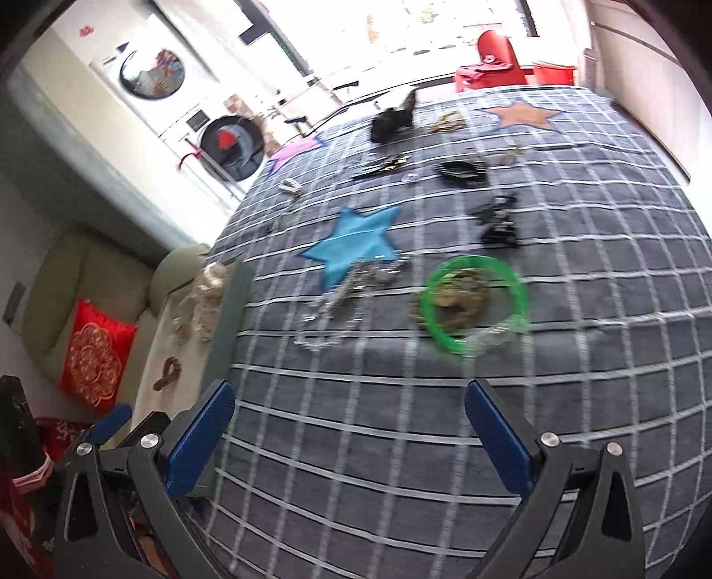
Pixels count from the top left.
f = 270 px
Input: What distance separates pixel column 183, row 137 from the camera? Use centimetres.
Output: 121.7 cm
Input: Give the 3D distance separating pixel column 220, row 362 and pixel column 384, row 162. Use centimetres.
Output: 32.7 cm
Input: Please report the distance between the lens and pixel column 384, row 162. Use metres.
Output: 0.339 m
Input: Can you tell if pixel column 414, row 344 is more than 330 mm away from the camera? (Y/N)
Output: N
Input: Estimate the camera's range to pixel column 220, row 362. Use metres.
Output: 0.270 m
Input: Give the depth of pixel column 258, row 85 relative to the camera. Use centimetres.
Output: 148.8 cm
